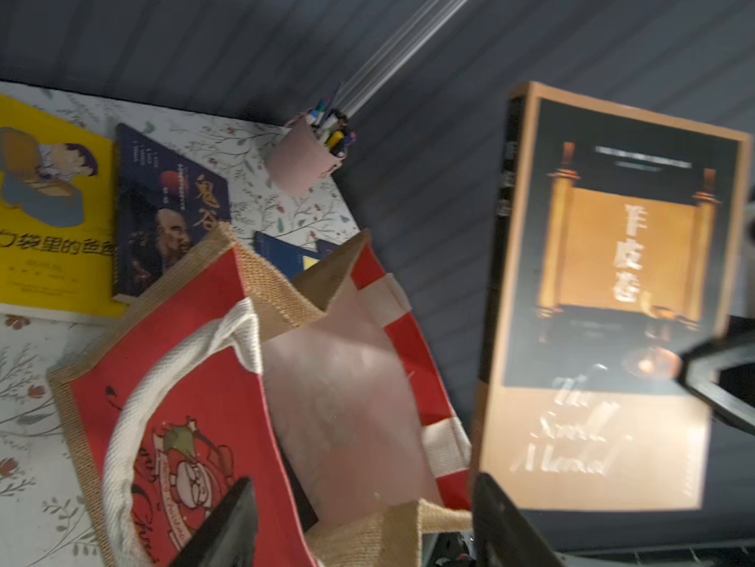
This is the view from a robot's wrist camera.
Q: Suppose wrapping paper unrolled sideways across the frame reached the white handle first and the yellow book located at (12, 248) second. Which edge, left or right, did it start at?
A: right
Q: Plotting raw top-origin pixel (x, y) centers on a standard y-up chart, which point sits nearer the chart's bottom, the dark portrait book located at (171, 203) or the white handle?
A: the dark portrait book
Q: Seen from the camera, which direction should I sweep my arm to get from the white handle over to the yellow book located at (12, 248): right or left?
A: left
Q: In a horizontally flipped print of this photo, which half, left or right, should you tell a friend to check for the dark portrait book located at (171, 203)?
A: right
Q: Is 'go left' good advice for getting the gripper to the dark portrait book located at (171, 203), judging by the camera view?
A: yes
Q: To focus on the yellow book located at (12, 248) instead of the white handle, should a photographer set the lens nearer or farther?
A: farther
